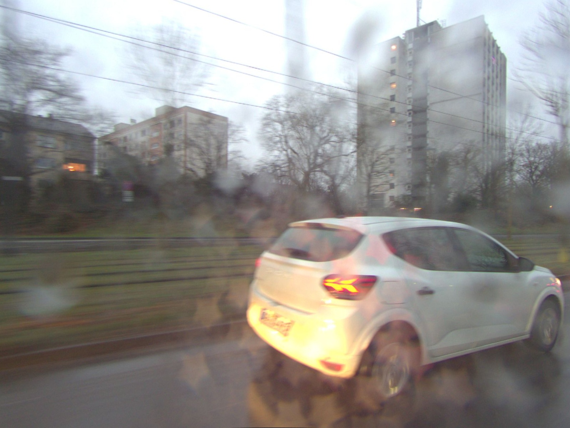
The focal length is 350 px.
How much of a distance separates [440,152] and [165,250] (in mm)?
41585

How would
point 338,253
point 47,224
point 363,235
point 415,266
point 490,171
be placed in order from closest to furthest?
1. point 338,253
2. point 363,235
3. point 415,266
4. point 47,224
5. point 490,171

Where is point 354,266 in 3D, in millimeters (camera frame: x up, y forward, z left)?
(-395, 2755, -543)

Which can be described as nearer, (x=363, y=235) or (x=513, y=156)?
(x=363, y=235)

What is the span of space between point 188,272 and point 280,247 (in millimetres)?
6305

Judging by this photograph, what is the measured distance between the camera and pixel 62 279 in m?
7.06

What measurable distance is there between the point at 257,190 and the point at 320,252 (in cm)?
3077

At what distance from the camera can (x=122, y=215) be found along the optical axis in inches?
969

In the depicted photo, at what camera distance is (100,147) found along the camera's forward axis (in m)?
27.1

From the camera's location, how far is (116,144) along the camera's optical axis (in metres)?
27.6

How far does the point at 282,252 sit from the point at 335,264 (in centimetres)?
42

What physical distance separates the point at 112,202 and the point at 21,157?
614 centimetres

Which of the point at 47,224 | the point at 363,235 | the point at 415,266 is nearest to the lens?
the point at 363,235

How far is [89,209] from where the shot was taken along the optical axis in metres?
24.4

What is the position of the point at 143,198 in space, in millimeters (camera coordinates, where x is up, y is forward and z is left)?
(1146, 27040, 11005)

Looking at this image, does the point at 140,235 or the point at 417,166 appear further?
the point at 417,166

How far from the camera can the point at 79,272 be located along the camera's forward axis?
8.00 metres

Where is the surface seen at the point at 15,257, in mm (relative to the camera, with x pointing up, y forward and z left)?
(-1324, 10873, 8517)

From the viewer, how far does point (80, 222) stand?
23034 millimetres

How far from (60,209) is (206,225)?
9.55m

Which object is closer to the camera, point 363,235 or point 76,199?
point 363,235

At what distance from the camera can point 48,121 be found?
26165 millimetres

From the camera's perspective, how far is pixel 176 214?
26.7 metres
